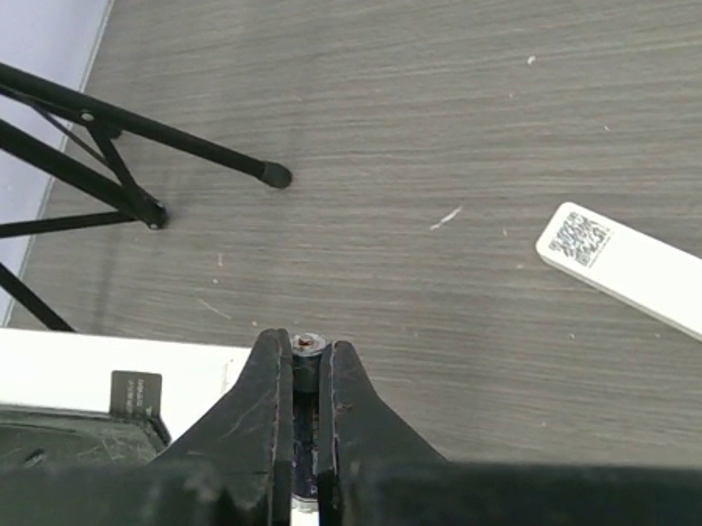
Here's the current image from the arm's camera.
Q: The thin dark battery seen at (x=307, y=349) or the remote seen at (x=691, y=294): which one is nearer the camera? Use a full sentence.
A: Checking the thin dark battery seen at (x=307, y=349) against the remote seen at (x=691, y=294), the one with less depth is the thin dark battery.
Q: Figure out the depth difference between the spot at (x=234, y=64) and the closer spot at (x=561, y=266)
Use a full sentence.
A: The distance from the camera to the spot at (x=234, y=64) exceeds that to the spot at (x=561, y=266) by 0.214 m.
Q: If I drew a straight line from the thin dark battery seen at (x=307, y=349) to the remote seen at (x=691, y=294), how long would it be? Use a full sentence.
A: The 3D distance between the thin dark battery seen at (x=307, y=349) and the remote seen at (x=691, y=294) comes to 0.282 m.
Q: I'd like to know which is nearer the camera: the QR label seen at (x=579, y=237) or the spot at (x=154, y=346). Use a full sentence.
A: For the QR label seen at (x=579, y=237) versus the spot at (x=154, y=346), closer to the camera is the spot at (x=154, y=346).
